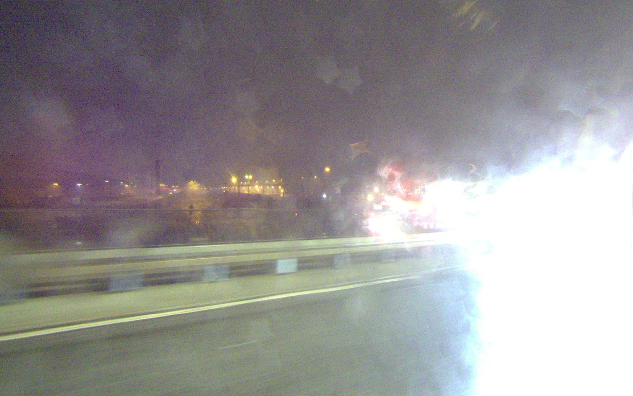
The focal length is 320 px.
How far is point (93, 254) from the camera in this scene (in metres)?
4.39

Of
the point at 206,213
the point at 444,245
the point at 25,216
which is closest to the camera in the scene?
the point at 25,216

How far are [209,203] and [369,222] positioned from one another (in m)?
5.46

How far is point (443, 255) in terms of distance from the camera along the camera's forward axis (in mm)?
8494

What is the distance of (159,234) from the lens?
751 cm

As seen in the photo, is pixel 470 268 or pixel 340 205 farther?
pixel 340 205

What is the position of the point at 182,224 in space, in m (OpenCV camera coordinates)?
(-3.25, 0.56, 7.72)

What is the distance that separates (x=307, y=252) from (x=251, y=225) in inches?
120

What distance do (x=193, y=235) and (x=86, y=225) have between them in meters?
2.67

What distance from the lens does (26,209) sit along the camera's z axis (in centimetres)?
638

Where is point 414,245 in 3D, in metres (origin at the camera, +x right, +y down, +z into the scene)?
(2.71, 1.23, 9.21)

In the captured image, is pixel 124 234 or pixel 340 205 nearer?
pixel 124 234

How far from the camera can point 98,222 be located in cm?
693

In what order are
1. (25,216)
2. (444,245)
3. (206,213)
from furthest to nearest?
(444,245) > (206,213) > (25,216)

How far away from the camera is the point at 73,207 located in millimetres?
6674

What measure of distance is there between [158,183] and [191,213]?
53.1 m

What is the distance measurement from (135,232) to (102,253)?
3013mm

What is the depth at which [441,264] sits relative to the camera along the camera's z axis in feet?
24.8

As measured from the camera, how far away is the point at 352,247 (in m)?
6.76

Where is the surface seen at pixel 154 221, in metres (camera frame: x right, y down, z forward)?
(-3.83, 0.47, 7.55)

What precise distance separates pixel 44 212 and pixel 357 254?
677cm

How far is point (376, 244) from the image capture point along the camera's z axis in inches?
281
